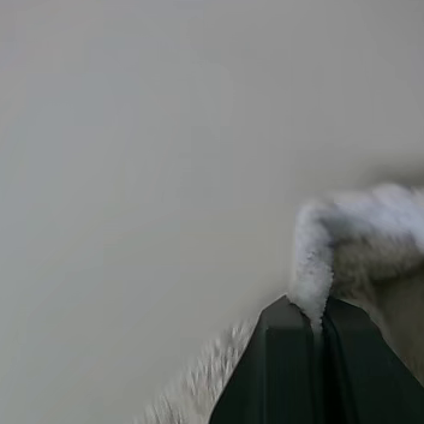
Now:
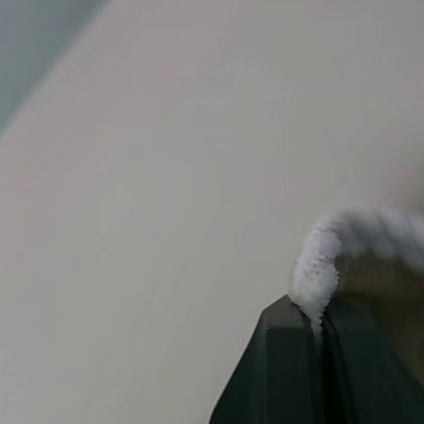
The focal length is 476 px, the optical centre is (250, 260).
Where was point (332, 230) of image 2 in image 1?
moved
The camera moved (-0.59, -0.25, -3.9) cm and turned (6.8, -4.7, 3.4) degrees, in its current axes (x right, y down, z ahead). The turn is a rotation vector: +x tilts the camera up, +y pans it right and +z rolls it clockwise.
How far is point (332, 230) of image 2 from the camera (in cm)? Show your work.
In image 1: it moved, so can't triangulate
Estimated depth ≈ 8.3 cm
